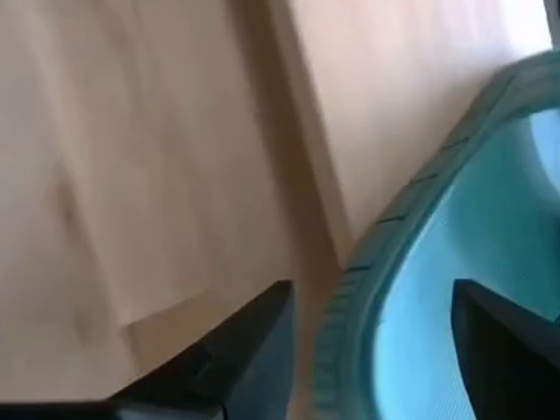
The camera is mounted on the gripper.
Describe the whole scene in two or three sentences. A teal object with a curved, grooved edge fills the right side of the view, next to pale brown, wood-like surfaces. The black fingers of a gripper reach in from the bottom, one on the left and one on the right. The picture is somewhat blurry.
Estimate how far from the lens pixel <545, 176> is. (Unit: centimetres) Close to 22.9 cm.
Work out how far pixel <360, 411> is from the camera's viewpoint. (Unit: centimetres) 13.2 cm, roughly.
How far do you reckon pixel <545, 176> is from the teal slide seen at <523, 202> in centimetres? Close to 2.9 cm.
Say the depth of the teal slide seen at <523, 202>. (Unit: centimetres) 21.3 cm or so.
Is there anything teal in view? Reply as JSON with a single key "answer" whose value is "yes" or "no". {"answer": "yes"}
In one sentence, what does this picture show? It shows a blurry close-up of black gripper fingers near a teal object with a rounded, grooved edge, beside a light brown wood-like surface.
